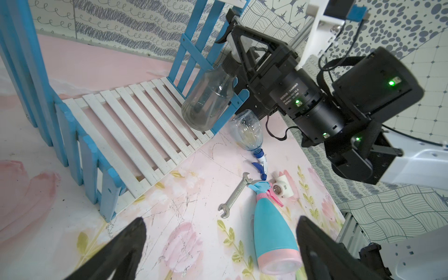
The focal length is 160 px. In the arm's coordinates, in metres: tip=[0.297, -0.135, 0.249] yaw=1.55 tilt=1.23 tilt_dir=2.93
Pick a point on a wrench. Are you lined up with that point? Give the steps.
Wrench: at (224, 206)
Going straight down, the gripper lands at: (149, 259)
Offset right in the image ≈ 0.138 m
Offset up in the image ≈ 0.098 m
Image right, in the arm's axes = (cos(yaw), sin(yaw)) = (cos(1.55), sin(1.55)) = (0.021, 1.000)
Image up, in the arm's axes = (-sin(yaw), cos(yaw)) = (-1.000, 0.021)
Move = offset right × image right + offset up × image up = 0.138 × (0.021, 1.000) + 0.098 × (-1.000, 0.021) = (-0.095, 0.140) m
Goal = tip + move = (0.297, -0.135) + (-0.095, 0.140) = (0.202, 0.005) m
Distance to move = √((-0.095)² + 0.140²) = 0.169 m
Lined up (within 0.02 m)? 0.169 ≥ 0.02, so no
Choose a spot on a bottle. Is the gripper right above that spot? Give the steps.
Bottle: at (206, 103)
Going straight down, the gripper lands at: (149, 259)
Offset right in the image ≈ 0.016 m
Offset up in the image ≈ 0.219 m
Image right, in the arm's axes = (cos(yaw), sin(yaw)) = (cos(1.55), sin(1.55)) = (0.021, 1.000)
Image up, in the arm's axes = (-sin(yaw), cos(yaw)) = (-1.000, 0.021)
Move = offset right × image right + offset up × image up = 0.016 × (0.021, 1.000) + 0.219 × (-1.000, 0.021) = (-0.219, 0.021) m
Goal = tip + move = (0.297, -0.135) + (-0.219, 0.021) = (0.078, -0.114) m
Distance to move = √((-0.219)² + 0.021²) = 0.220 m
Lined up (within 0.02 m)? 0.220 ≥ 0.02, so no
